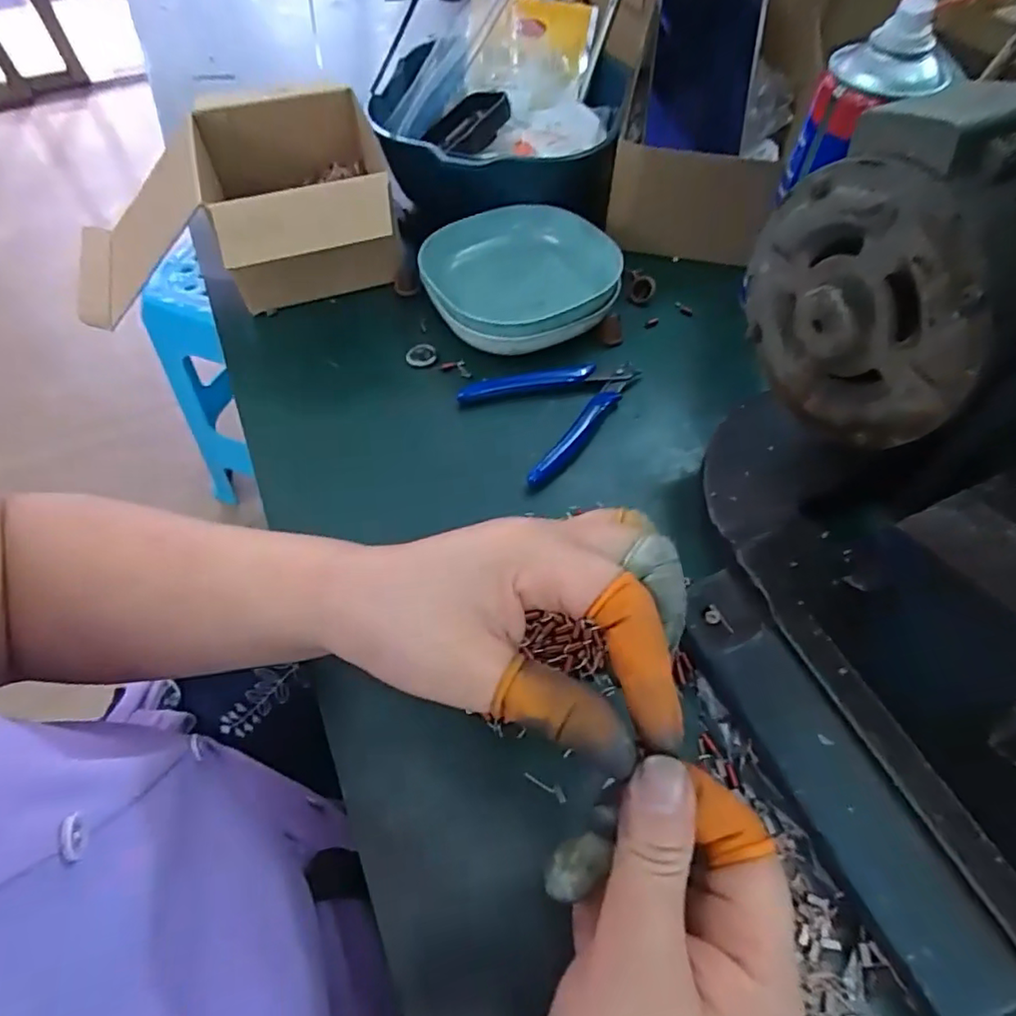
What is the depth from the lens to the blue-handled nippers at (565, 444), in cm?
39.9
